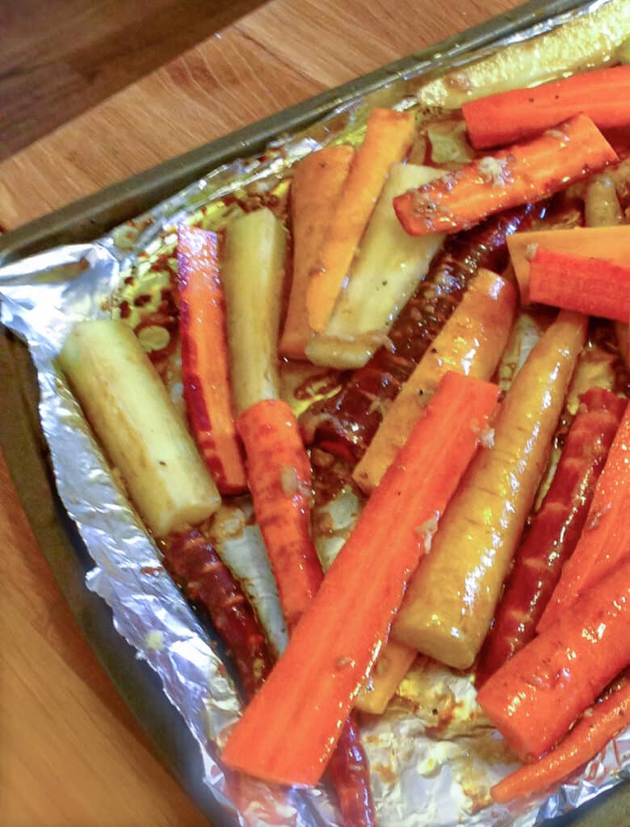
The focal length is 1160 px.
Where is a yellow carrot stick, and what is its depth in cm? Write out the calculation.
Position in the image: (491, 510)
Endpoints: (429, 653), (573, 313)
Span in pixels = sqrt((573 - 429)**2 + (653 - 313)**2) = 369 px
Real span ~ 9.2 cm
Distance from the camera = focal length * real span / span in pixels = 1160 * 9.2 / 369 = 28.9 cm
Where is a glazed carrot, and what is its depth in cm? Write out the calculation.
Position in the image: (359, 598)
Endpoints: (263, 777), (478, 379)
Span in pixels = sqrt((478 - 263)**2 + (777 - 379)**2) = 452 px
Real span ~ 10.7 cm
Distance from the camera = focal length * real span / span in pixels = 1160 * 10.7 / 452 = 27.5 cm
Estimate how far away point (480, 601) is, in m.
0.279
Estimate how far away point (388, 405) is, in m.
0.315
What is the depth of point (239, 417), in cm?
31.4
